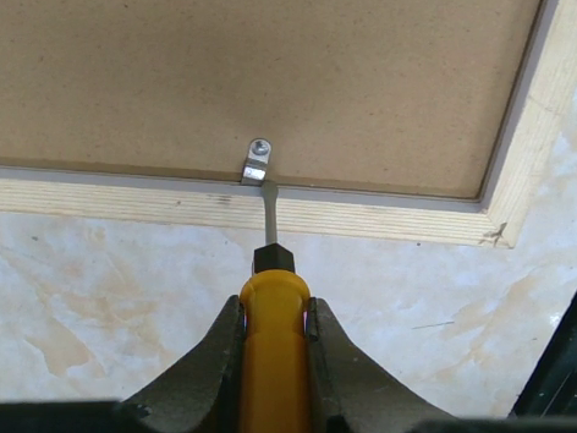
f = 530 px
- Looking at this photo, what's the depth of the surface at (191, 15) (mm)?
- It's roughly 169 mm from the lens.
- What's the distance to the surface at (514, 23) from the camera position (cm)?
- The depth is 16.9 cm.
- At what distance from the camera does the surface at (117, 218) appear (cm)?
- The camera is 19.9 cm from the surface at (117, 218).
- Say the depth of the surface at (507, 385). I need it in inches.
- Somewhere near 10.8 in.
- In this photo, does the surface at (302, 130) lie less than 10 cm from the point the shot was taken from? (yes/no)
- no
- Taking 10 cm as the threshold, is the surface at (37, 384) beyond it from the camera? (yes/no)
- yes
